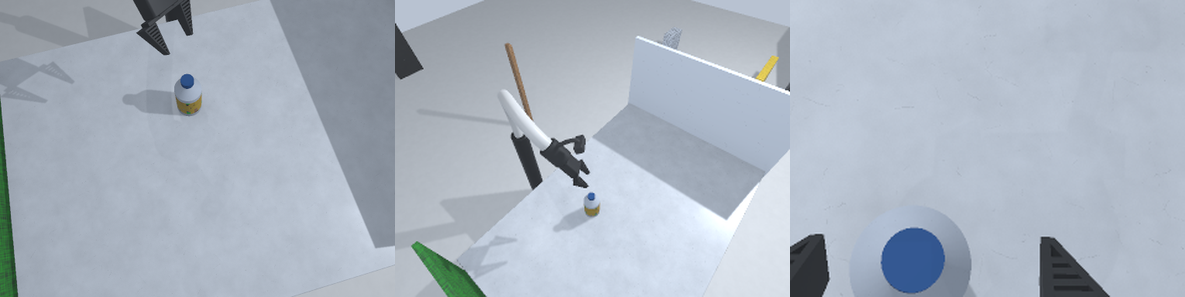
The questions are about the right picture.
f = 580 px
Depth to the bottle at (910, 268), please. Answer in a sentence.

Relative to the camera, the bottle at (910, 268) sits at a depth of 285 millimeters.

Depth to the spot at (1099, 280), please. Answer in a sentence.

Relative to the camera, the spot at (1099, 280) sits at a depth of 430 millimeters.

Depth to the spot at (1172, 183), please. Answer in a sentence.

Relative to the camera, the spot at (1172, 183) sits at a depth of 458 millimeters.

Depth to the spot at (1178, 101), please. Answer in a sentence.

Relative to the camera, the spot at (1178, 101) sits at a depth of 477 millimeters.

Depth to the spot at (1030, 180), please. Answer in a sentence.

Relative to the camera, the spot at (1030, 180) sits at a depth of 442 millimeters.

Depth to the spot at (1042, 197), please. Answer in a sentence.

Relative to the camera, the spot at (1042, 197) sits at a depth of 440 millimeters.

